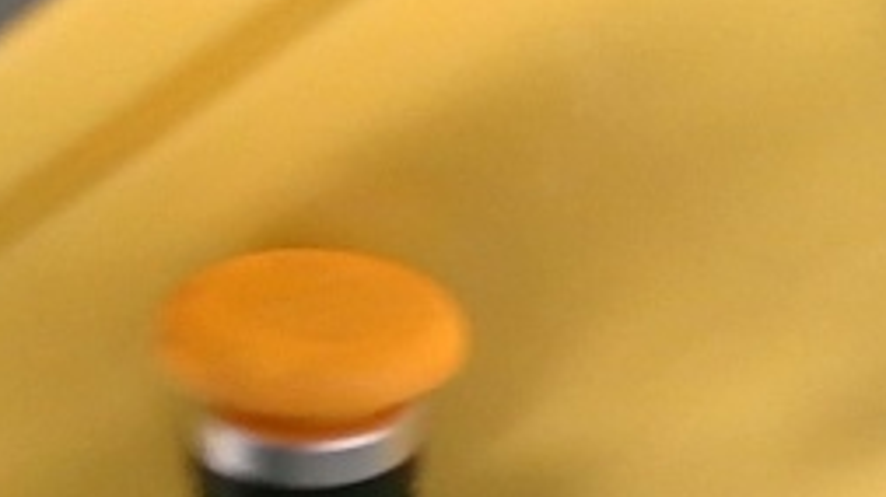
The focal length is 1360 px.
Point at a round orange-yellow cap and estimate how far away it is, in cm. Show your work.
Location: (309, 341)
Opposite edges: (159, 344), (467, 344)
Apparent size = 467 − 159 = 308 px
Real size ≈ 3.7 cm
Depth = focal length × real size ÷ apparent size = 1360 × 3.7 ÷ 308 = 16.3 cm
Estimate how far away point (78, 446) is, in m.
0.196
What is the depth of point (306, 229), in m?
0.186
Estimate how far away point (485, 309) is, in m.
0.191
